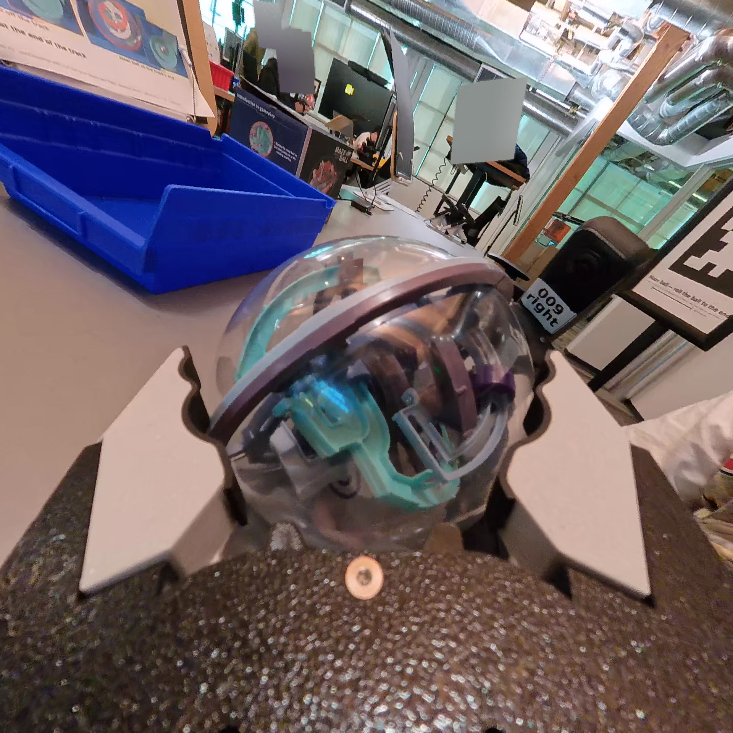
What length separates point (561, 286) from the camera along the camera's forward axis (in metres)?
0.224

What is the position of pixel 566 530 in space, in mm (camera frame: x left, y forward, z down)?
(-39, 60, 32)

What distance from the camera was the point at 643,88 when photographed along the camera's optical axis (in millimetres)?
2893

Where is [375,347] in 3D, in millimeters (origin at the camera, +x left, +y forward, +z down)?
(-3, 106, -7)

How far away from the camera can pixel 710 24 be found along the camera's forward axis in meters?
2.365

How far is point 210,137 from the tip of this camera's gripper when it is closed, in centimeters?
49.7

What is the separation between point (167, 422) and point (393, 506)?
0.078m

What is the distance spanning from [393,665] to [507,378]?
0.344ft

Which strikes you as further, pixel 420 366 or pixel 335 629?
pixel 420 366

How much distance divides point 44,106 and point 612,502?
1.660 feet

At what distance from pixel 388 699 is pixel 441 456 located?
79 millimetres

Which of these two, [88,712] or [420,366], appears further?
[420,366]

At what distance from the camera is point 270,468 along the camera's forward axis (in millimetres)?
111

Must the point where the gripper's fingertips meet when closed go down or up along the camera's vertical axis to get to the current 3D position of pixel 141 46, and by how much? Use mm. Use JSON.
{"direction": "up", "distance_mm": 371}

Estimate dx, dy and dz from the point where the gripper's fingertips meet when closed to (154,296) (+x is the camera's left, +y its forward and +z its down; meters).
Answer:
(0.195, 0.130, -0.050)

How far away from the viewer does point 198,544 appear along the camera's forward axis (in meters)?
0.061

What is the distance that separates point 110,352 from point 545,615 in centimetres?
27.5

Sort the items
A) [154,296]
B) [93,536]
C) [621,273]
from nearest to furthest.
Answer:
[93,536] → [621,273] → [154,296]

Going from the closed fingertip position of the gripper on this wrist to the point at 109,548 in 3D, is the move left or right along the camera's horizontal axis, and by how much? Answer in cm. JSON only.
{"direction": "left", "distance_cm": 4.8}

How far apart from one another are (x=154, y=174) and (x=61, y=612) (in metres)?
0.521

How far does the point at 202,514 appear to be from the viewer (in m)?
0.063

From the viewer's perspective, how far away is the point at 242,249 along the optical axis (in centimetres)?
34.5

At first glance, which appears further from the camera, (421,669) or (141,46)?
(141,46)

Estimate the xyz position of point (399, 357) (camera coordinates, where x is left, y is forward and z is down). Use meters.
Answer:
(-0.012, 0.109, -0.003)

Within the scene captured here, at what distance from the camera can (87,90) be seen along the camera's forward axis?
321mm

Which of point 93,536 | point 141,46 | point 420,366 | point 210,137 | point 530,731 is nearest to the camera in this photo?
point 530,731

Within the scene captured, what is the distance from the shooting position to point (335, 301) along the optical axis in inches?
4.64
